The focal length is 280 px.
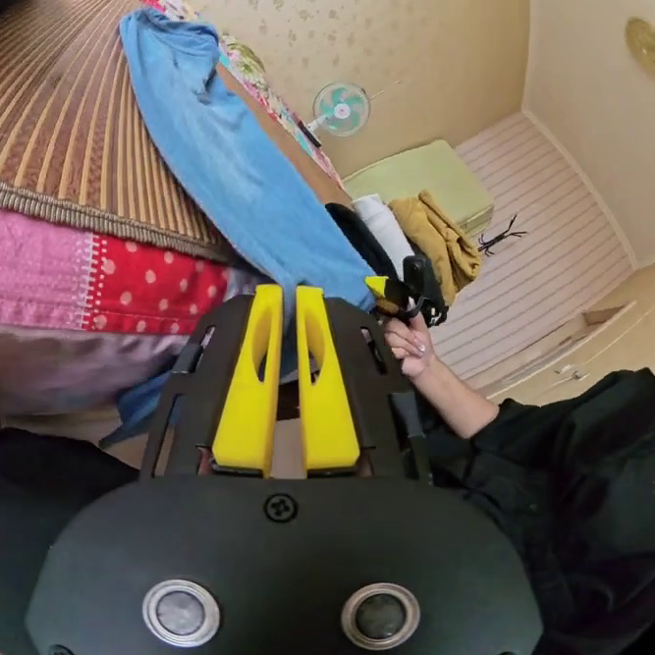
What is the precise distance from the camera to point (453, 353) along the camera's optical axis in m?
2.67

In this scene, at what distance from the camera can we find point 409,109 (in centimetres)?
181.1

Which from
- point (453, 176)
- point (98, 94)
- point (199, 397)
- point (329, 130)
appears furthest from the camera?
point (453, 176)

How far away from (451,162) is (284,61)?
1820 mm

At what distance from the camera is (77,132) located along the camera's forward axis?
106mm

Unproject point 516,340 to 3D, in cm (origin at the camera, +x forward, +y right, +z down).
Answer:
(250.3, 191.9, 17.7)

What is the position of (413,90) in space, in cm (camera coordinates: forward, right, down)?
(162.9, 75.1, -180.7)

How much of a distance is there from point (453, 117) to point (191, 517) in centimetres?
310.2

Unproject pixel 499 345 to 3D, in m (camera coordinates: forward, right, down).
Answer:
(2.558, 1.743, 0.217)

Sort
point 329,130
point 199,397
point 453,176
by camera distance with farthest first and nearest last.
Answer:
point 453,176 > point 329,130 > point 199,397

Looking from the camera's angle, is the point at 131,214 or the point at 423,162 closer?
the point at 131,214

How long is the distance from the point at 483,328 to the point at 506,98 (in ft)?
8.03

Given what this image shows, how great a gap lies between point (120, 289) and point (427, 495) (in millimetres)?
171

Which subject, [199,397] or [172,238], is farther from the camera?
[172,238]

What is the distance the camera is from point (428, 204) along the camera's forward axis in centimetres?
69.0

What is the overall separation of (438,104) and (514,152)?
1181 millimetres

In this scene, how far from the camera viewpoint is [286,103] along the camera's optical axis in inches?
55.06

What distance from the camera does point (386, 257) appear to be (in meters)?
0.66

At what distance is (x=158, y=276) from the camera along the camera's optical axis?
155mm

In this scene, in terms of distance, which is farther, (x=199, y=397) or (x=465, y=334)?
(x=465, y=334)

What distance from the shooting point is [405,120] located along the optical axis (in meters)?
1.91

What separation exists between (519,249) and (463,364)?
130.3 cm

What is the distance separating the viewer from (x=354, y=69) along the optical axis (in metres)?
1.32
